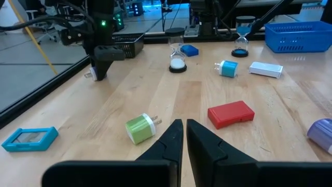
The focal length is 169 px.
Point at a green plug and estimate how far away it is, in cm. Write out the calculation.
Position in the image: (140, 129)
Edge pixels: (138, 116), (149, 137)
Size in pixels = sqrt((149 - 138)^2 + (137 - 116)^2) = 24 px
Real size ≈ 3.4 cm
Distance from the camera = focal length * real size / size in pixels = 169 * 3.4 / 24 = 23.9 cm
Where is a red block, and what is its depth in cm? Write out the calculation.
Position in the image: (231, 112)
Edge pixels: (210, 119), (250, 109)
Size in pixels = sqrt((250 - 210)^2 + (119 - 109)^2) = 41 px
Real size ≈ 6.4 cm
Distance from the camera = focal length * real size / size in pixels = 169 * 6.4 / 41 = 26.4 cm
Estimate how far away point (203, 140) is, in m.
0.07
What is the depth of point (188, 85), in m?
0.36
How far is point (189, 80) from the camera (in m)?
0.38
